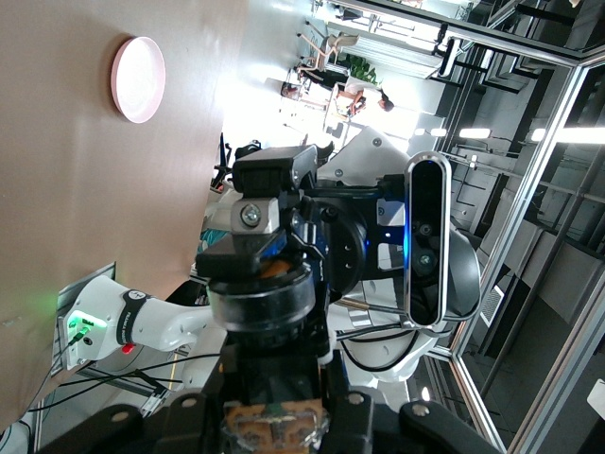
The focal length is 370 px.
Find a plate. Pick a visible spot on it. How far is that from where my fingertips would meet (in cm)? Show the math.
Where the fingertips would meet: pixel (282, 369), depth ≈ 16.4 cm
Plate: pixel (137, 71), depth ≈ 80.4 cm
Ahead = object depth − fingertip depth = 80.4 − 16.4 = 64.0 cm
Right of the fingertips ≈ -36.1 cm
Down from the fingertips ≈ -41.5 cm
Total distance = √(ahead² + right² + down²) = √(64.0² + (-36.1)² + (-41.5)²) = 84.4 cm
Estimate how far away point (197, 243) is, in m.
1.563
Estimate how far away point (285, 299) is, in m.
0.131
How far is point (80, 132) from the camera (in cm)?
70.7
